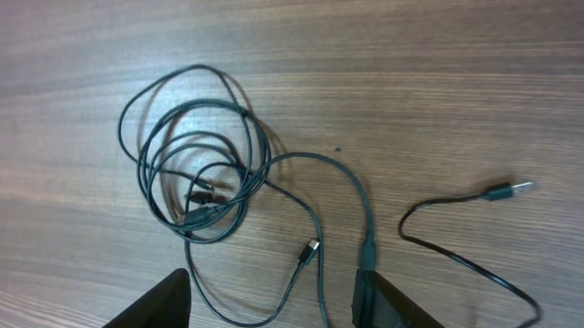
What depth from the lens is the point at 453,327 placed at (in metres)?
0.27

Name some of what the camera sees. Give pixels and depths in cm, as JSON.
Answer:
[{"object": "free plug", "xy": [504, 190], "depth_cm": 25.7}]

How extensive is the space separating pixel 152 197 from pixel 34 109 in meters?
0.22

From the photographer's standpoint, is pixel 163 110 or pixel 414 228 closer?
pixel 414 228

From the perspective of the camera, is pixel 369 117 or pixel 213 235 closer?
pixel 369 117

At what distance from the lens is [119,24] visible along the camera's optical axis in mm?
366

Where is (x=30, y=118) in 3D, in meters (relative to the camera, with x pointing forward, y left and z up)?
(0.398, 0.331, 0.058)

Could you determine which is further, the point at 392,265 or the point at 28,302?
the point at 28,302

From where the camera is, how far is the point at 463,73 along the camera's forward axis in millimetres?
273

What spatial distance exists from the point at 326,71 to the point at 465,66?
0.11m

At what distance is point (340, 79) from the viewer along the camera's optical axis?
29.8cm

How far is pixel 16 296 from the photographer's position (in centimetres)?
39.5

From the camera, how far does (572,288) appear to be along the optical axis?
249mm

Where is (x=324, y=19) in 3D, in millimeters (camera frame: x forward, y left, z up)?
(304, -29, 133)

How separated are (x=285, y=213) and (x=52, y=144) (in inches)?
12.01

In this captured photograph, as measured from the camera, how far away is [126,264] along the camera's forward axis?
352 mm

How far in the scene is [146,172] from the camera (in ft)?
1.15

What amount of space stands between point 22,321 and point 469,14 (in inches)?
23.06
